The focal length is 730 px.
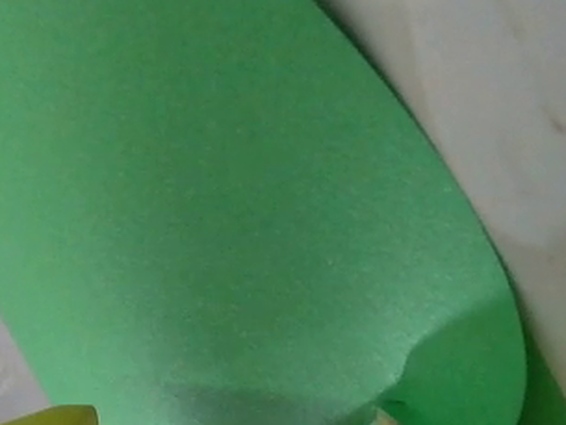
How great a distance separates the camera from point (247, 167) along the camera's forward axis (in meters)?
0.080

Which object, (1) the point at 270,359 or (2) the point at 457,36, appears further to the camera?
(1) the point at 270,359

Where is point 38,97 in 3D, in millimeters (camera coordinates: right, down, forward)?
(-35, -16, 100)

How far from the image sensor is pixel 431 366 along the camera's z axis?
80mm

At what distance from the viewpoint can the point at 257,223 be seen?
0.085 m

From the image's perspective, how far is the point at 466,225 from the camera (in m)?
0.067

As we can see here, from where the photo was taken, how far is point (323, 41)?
0.212 feet

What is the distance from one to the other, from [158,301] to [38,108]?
0.112ft

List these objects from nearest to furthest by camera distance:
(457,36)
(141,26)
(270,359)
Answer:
(457,36) → (141,26) → (270,359)

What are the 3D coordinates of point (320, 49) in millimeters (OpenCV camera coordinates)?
(3, -15, 65)

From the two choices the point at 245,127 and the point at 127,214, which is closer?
the point at 245,127

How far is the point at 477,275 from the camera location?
69mm

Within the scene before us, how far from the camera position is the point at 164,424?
0.136 m

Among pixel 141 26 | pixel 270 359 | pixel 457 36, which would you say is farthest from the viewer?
pixel 270 359

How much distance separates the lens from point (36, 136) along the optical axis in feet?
0.352

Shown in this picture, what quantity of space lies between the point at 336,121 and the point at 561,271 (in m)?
0.024

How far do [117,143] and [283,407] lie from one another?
0.045 meters

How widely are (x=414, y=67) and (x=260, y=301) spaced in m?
0.042

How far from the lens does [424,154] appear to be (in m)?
0.066

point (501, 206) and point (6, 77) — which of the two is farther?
point (6, 77)

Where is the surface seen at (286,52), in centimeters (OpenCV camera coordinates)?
(0.0, -1.5, 6.8)

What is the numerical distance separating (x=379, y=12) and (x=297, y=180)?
22 millimetres

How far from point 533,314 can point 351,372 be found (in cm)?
2.8
